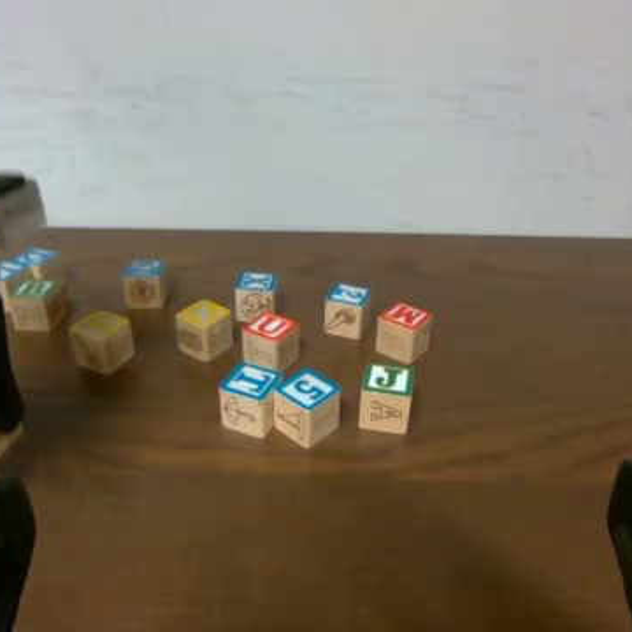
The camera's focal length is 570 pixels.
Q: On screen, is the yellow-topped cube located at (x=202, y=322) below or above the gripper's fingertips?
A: Above.
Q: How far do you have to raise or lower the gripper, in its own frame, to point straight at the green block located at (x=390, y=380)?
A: Down by 11.2 cm.
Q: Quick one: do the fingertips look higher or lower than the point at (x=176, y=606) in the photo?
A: Higher.
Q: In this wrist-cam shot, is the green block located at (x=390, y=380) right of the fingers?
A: Yes.
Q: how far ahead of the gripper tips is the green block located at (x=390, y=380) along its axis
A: 23.2 cm.
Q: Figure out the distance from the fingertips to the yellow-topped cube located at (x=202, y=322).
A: 32.0 cm.
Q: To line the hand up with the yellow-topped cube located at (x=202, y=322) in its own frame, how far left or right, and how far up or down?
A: Left by 7.7 cm and down by 10.2 cm.
